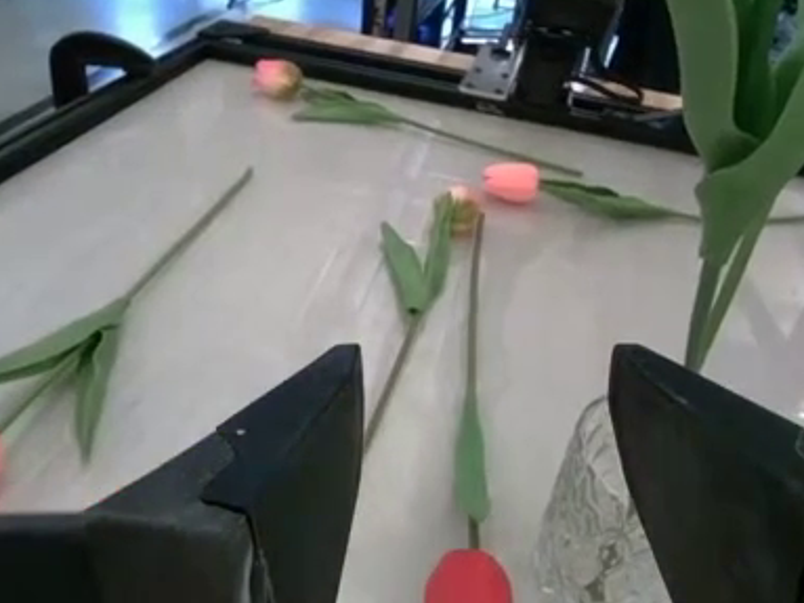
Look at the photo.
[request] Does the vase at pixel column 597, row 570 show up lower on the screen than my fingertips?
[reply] yes
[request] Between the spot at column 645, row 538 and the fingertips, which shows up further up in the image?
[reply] the fingertips
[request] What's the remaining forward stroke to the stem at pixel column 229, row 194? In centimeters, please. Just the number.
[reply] 38.7
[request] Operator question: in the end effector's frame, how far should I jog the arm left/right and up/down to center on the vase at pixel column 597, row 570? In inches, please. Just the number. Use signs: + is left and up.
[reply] (-2.0, -5.0)
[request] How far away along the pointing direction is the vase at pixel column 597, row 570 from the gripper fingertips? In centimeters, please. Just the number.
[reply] 9.0
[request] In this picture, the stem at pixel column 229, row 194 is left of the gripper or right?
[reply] left
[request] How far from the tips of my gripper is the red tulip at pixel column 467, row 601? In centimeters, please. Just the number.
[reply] 17.0
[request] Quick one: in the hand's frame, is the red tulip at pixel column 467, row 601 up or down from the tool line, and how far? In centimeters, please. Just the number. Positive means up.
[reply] -14.3
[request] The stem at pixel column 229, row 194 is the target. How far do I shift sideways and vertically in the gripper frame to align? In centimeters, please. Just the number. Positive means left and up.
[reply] (15.4, -6.9)
